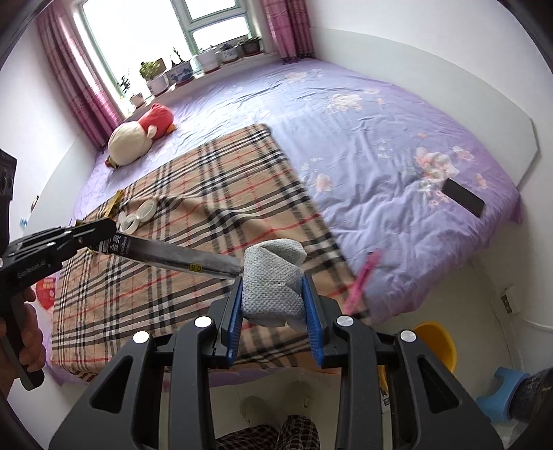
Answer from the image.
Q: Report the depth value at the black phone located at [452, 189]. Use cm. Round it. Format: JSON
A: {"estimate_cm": 48}
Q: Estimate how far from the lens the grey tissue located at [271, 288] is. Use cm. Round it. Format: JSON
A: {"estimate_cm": 10}
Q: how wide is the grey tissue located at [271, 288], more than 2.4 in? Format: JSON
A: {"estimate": false}
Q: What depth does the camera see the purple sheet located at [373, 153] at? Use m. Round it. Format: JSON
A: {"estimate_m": 0.64}
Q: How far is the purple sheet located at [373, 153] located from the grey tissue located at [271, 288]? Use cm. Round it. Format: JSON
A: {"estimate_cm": 70}
